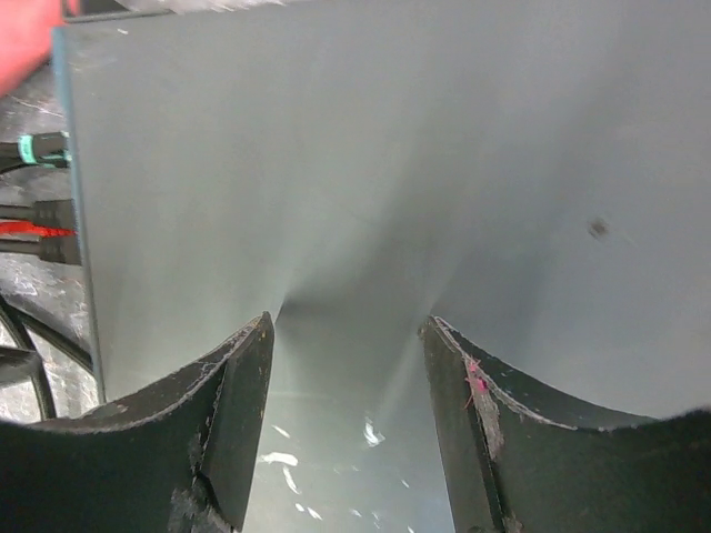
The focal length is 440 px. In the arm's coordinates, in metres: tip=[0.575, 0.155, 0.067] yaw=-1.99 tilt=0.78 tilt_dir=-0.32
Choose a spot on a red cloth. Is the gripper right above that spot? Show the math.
Red cloth: pixel (28, 21)
Where the gripper would land: (350, 322)
Offset right in the picture ≈ -0.144 m
Offset up in the picture ≈ 0.125 m
Picture right, in the arm's axes = (cos(yaw), sin(yaw)) = (cos(-1.99), sin(-1.99)) = (-0.407, -0.913)
Picture up, in the arm's axes = (-sin(yaw), cos(yaw)) = (0.913, -0.407)
Move = offset right * picture right + offset up * picture up = -0.144 * (-0.407, -0.913) + 0.125 * (0.913, -0.407) = (0.173, 0.081) m
Goal = tip + move = (0.575, 0.155) + (0.173, 0.081) = (0.748, 0.236) m
Length of the move = sqrt(0.173^2 + 0.081^2) = 0.191 m
Lined up (within 0.02 m)? 0.191 >= 0.02, so no
